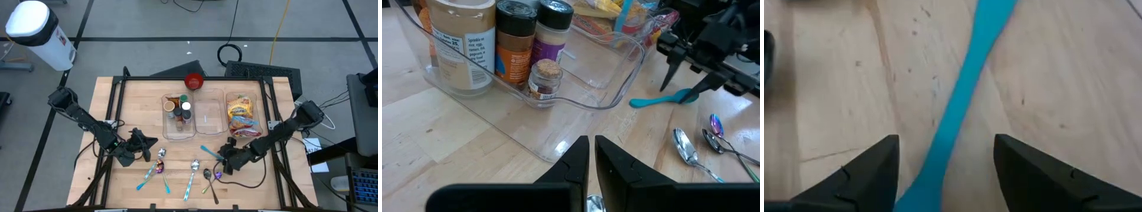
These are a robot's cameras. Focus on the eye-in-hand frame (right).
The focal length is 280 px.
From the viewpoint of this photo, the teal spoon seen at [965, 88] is 13 centimeters away.
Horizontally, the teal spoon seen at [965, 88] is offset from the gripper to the right.
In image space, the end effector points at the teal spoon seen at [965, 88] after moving up.
